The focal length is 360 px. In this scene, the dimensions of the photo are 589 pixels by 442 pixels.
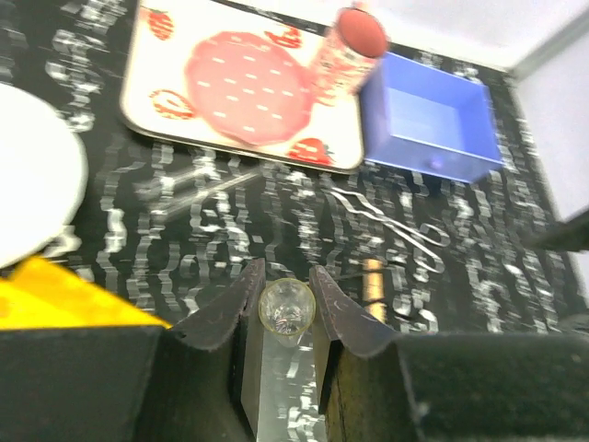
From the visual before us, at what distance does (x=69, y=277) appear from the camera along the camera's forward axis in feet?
1.195

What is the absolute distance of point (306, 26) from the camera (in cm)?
63.1

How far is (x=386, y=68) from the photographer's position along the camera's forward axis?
61.1 centimetres

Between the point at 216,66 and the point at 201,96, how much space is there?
0.194 ft

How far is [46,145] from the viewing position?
37.7cm

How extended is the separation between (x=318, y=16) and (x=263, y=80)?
21.9 cm

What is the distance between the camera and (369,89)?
58.8 cm

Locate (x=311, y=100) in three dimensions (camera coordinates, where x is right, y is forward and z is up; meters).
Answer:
(0.025, 0.560, 0.193)

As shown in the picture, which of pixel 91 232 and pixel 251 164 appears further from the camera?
pixel 251 164

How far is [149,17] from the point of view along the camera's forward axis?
0.507 metres

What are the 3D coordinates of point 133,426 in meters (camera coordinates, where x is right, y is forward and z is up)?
(-0.014, 0.031, -0.018)

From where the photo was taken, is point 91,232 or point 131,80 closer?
point 91,232

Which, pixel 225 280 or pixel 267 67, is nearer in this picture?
pixel 225 280

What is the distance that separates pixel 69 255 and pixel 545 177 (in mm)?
869

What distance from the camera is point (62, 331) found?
3.4 centimetres

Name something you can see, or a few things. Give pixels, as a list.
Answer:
- clear glass tube (287,308)

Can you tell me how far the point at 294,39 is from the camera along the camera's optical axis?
1.940ft

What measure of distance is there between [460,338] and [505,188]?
0.772m
